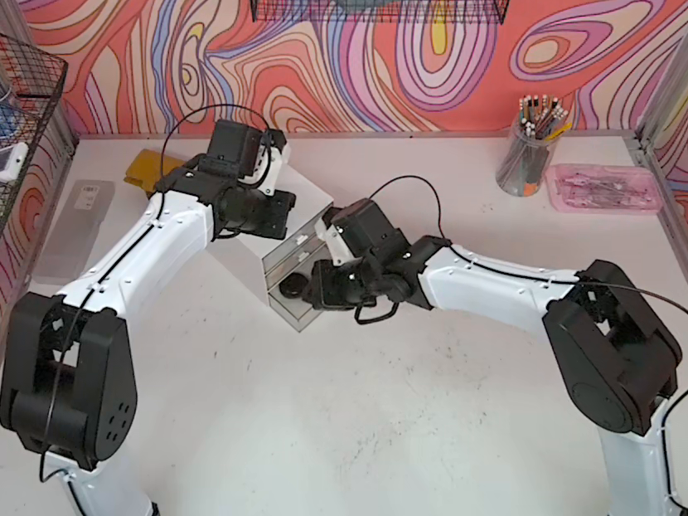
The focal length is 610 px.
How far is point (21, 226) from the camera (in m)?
1.091
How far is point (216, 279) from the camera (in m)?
1.033
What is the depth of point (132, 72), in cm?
114.9
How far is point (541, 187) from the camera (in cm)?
114.0
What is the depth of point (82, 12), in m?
1.050
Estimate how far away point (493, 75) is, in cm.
116.2
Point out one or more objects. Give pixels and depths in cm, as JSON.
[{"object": "white item in left basket", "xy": [5, 164], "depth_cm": 74.3}, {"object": "clear plastic box", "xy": [89, 200], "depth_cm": 109.0}, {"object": "mesh pen holder cup", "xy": [523, 163], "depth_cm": 108.8}, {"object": "pink transparent pencil case", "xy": [578, 189], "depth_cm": 113.2}]
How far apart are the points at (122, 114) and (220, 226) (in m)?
0.662
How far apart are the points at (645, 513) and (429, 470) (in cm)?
29.4
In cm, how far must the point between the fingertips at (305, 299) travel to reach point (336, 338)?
9.0
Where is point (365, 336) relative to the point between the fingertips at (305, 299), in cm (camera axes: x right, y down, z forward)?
9.4, 6.4, 3.0
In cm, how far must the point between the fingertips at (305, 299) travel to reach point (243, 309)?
12.2
